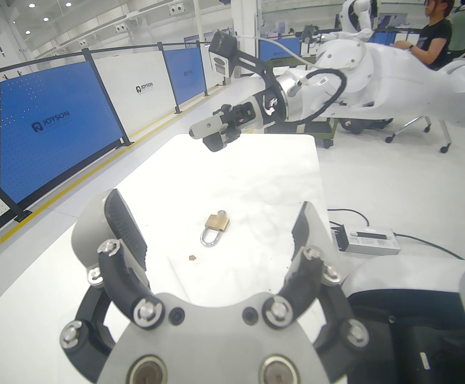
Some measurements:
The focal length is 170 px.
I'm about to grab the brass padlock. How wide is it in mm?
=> 41
